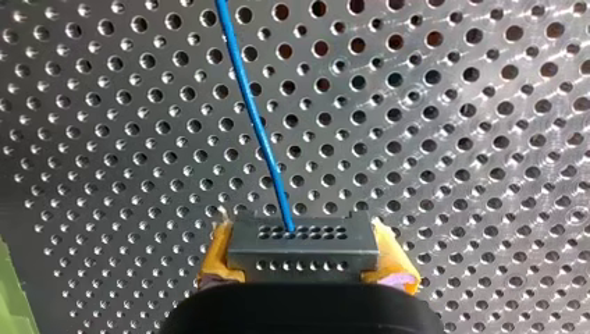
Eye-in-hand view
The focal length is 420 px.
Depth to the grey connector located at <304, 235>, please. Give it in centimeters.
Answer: 11.9
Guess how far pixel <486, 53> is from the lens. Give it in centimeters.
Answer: 22.5
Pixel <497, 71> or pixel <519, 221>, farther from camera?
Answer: pixel <519, 221>
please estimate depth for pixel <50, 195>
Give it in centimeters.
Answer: 29.1
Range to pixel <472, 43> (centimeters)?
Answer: 22.5
